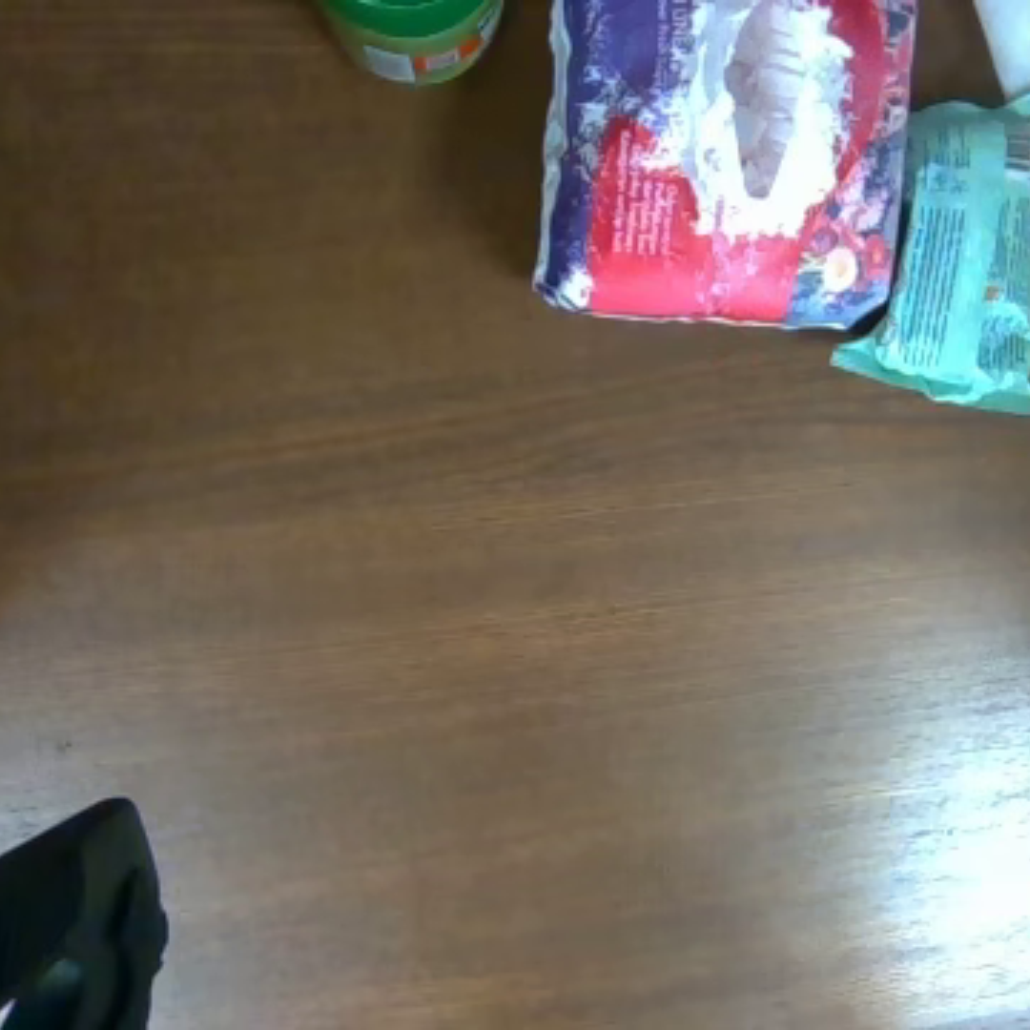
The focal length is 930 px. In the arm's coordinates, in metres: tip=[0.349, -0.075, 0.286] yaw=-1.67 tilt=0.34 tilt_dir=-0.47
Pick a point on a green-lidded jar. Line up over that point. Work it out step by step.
Green-lidded jar: at (416, 41)
Where the gripper would land: (526, 499)
Offset right in the picture: about -0.037 m
Offset up in the picture: about 0.155 m
Picture right, in the arm's axes = (cos(yaw), sin(yaw)) = (cos(-1.67), sin(-1.67)) = (-0.099, -0.995)
Picture up, in the arm's axes = (-sin(yaw), cos(yaw)) = (0.995, -0.099)
Move = offset right * picture right + offset up * picture up = -0.037 * (-0.099, -0.995) + 0.155 * (0.995, -0.099) = (0.158, 0.021) m
Target = tip + move = (0.349, -0.075) + (0.158, 0.021) = (0.507, -0.054) m
Length of the move = sqrt(0.158^2 + 0.021^2) = 0.159 m
Lined up to begin with (within 0.02 m)? 0.159 >= 0.02, so no
